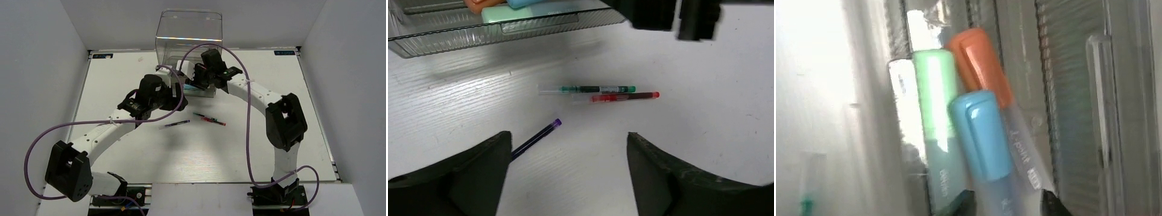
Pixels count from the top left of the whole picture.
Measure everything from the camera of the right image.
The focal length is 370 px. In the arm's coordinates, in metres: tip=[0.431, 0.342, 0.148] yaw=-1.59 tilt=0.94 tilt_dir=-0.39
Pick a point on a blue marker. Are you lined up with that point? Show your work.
Blue marker: at (995, 181)
Where the gripper would land if it went straight down: (966, 185)
Offset right in the image ≈ 0.013 m
Offset up in the image ≈ 0.002 m
Image right, in the arm's axes = (cos(yaw), sin(yaw)) = (cos(-1.59), sin(-1.59)) = (-0.019, -1.000)
Image up, in the arm's axes = (-sin(yaw), cos(yaw)) = (1.000, -0.019)
Move = offset right · image right + offset up · image up = 0.013 · (-0.019, -1.000) + 0.002 · (1.000, -0.019) = (0.002, -0.013) m
Target = tip + move = (0.431, 0.342) + (0.002, -0.013) = (0.433, 0.329) m
Distance to move = √(0.002² + (-0.013)²) = 0.013 m
Lined up (within 0.02 m)? 0.013 < 0.02, so yes
